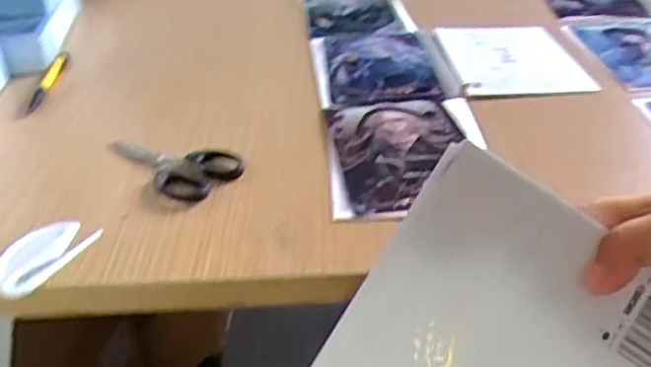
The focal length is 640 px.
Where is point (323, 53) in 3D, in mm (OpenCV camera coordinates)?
(-3, -143, 708)

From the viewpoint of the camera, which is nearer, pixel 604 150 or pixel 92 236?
pixel 92 236

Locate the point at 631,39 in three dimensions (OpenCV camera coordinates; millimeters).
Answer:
(342, -160, 717)

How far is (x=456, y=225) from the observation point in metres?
0.286

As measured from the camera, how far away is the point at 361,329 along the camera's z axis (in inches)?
10.95

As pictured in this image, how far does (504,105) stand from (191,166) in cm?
29.1

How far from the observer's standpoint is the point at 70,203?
19.48 inches

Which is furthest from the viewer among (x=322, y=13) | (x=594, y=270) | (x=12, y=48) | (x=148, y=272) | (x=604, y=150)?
(x=322, y=13)

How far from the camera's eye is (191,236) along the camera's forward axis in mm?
439

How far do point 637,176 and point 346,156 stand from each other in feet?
0.942

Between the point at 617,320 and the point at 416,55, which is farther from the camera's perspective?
the point at 416,55

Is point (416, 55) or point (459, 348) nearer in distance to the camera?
point (459, 348)

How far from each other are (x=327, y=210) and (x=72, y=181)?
219mm

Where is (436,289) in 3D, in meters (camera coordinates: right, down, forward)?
(0.048, 0.046, 0.280)

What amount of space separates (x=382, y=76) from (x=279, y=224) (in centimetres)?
24.7

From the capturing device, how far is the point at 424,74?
2.126ft

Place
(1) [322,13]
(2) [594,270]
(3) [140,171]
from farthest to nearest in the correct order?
(1) [322,13], (3) [140,171], (2) [594,270]

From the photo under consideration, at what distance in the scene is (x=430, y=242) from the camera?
28.4 cm

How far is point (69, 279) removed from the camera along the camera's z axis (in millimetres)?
416

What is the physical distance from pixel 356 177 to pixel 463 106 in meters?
0.148

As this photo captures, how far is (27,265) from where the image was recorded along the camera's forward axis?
41.9 centimetres

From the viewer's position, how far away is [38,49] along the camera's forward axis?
69.3 centimetres

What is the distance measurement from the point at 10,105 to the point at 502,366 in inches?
21.60
